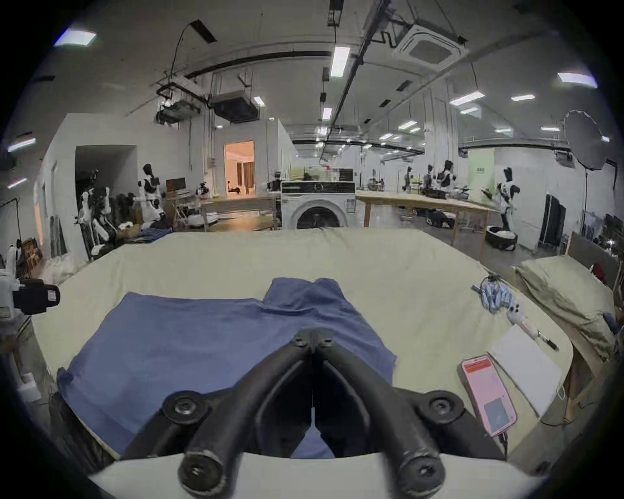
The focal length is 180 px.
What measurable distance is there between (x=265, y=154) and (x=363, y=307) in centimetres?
641.5

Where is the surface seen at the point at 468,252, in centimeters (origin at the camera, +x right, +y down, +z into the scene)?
(239.8, 5.0, 217.7)

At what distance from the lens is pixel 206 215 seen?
1.688 m

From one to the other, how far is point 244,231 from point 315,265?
0.625m

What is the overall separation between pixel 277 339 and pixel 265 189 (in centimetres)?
274.6

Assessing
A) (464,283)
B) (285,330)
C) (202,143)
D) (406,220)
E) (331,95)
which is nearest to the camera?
(285,330)

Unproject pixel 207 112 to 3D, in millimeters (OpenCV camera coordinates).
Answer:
(-3498, -4585, 4423)

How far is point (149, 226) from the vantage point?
8.719ft

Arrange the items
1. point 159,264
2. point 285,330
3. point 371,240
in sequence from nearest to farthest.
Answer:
point 285,330 < point 159,264 < point 371,240

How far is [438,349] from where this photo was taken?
0.259m

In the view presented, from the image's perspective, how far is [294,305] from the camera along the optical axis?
14.72 inches

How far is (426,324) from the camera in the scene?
325 millimetres

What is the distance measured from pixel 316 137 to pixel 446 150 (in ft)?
17.367

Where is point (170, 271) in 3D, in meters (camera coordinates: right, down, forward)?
(-0.516, 0.078, 0.543)

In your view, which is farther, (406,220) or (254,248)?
(406,220)

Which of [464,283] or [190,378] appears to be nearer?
[190,378]

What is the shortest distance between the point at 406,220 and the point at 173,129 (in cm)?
738.1

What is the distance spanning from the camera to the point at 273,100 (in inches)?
222.85

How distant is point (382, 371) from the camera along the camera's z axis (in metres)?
0.232

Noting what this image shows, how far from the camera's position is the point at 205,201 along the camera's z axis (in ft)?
5.083

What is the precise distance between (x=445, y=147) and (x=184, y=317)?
742.5cm

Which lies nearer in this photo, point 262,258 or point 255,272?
point 255,272

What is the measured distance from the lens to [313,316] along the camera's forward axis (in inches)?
13.99
